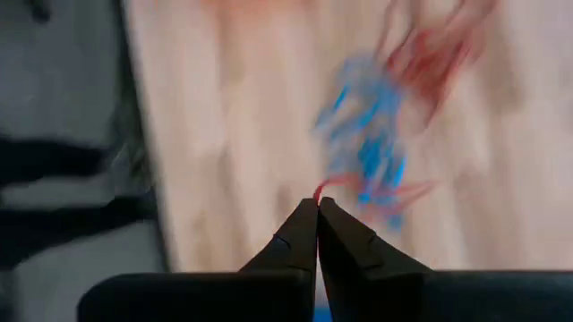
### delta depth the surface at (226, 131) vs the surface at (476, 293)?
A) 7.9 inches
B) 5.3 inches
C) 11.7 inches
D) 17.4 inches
C) 11.7 inches

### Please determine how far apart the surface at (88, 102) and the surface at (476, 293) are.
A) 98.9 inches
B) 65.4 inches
B) 65.4 inches

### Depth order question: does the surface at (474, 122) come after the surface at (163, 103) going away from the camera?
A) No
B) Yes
A) No

